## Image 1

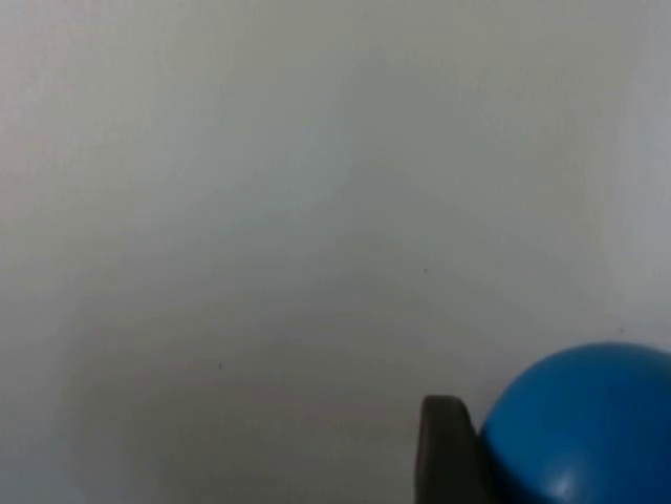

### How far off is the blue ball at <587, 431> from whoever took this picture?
about 10.6 cm

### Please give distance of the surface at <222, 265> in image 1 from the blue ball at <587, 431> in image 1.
about 7.4 cm

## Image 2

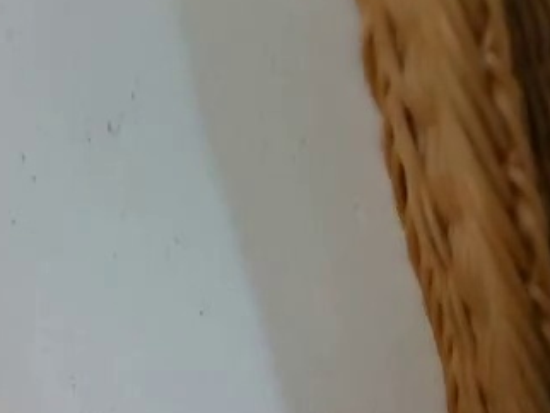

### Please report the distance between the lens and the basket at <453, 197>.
about 24.2 cm

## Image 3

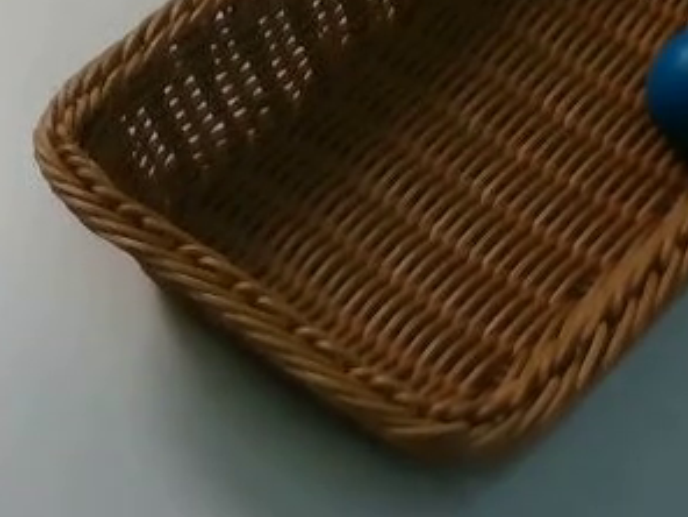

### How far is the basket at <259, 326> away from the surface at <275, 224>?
about 10.4 cm

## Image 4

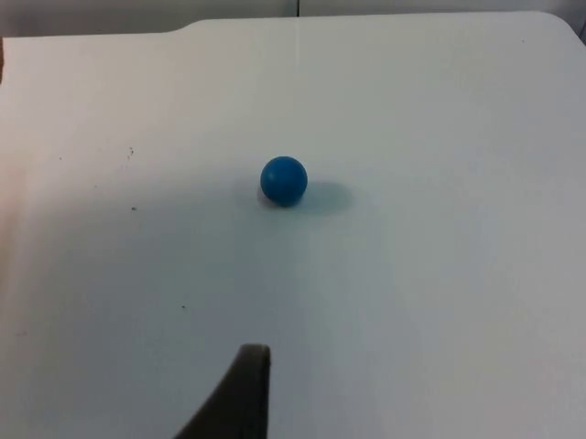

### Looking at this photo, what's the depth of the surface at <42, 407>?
about 38.0 cm

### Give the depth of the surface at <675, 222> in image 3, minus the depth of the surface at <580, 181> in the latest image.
-8.6 cm

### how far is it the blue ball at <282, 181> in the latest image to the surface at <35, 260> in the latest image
about 21.1 cm

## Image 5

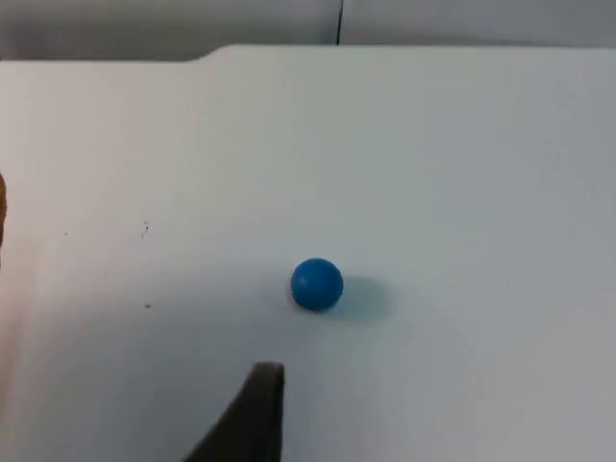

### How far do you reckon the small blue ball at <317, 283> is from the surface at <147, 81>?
about 29.6 cm

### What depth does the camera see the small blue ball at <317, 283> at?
about 43.7 cm

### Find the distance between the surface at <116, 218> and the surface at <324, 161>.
about 19.2 cm

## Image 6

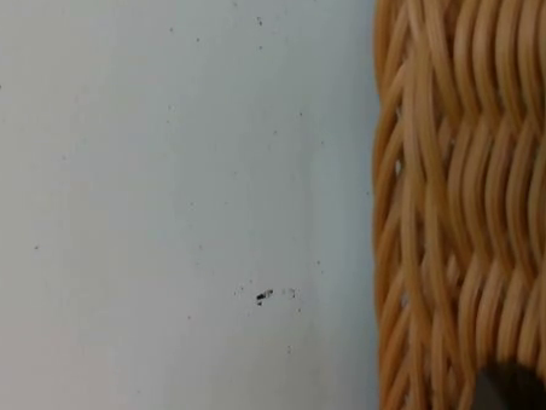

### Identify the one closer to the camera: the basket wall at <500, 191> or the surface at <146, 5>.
the basket wall at <500, 191>

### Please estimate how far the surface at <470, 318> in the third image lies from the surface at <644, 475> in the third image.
about 7.7 cm

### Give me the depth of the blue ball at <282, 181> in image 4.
about 46.6 cm

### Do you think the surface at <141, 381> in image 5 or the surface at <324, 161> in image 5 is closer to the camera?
the surface at <141, 381> in image 5

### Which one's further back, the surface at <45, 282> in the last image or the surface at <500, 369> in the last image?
the surface at <45, 282> in the last image

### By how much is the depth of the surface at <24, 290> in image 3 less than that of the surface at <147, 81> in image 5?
9.6 cm

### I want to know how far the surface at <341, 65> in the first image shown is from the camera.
about 12.1 cm

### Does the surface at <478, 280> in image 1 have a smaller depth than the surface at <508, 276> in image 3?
yep

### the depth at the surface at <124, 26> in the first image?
about 12.2 cm

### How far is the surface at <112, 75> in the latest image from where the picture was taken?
about 21.2 cm

